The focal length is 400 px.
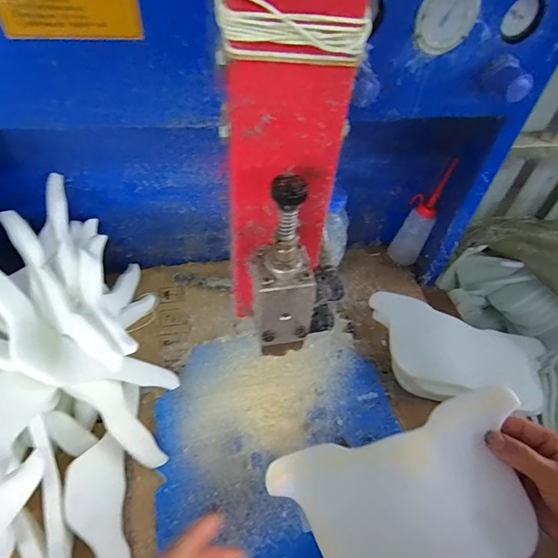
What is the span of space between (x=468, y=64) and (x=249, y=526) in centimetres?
52.7

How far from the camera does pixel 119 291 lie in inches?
22.68

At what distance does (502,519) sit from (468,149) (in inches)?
17.55

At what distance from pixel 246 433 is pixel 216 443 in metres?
0.037

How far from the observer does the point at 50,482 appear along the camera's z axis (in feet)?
1.279

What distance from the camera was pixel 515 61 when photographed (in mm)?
391

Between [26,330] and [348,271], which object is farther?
[348,271]

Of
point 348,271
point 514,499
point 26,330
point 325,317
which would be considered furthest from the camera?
point 348,271

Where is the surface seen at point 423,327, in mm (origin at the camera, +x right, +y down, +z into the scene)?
(207, 69, 567)

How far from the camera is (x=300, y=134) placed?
0.200 m

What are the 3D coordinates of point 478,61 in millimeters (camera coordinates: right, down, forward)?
(199, -217, 395)

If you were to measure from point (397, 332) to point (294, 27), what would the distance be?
46.0 centimetres

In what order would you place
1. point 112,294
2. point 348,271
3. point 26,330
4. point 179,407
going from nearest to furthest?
point 26,330, point 179,407, point 112,294, point 348,271

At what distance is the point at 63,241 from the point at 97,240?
5.9cm

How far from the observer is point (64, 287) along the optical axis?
18.04 inches

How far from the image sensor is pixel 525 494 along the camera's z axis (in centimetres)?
35.7

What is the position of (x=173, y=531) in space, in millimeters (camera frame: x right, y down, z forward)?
(-110, 263, 413)

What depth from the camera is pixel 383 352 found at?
57.8 cm

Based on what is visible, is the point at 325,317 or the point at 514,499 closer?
the point at 325,317

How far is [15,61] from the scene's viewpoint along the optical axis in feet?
1.040

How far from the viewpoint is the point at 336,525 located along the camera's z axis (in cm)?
36.3

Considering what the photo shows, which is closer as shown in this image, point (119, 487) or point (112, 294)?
point (119, 487)

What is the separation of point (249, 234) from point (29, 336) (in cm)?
31.4
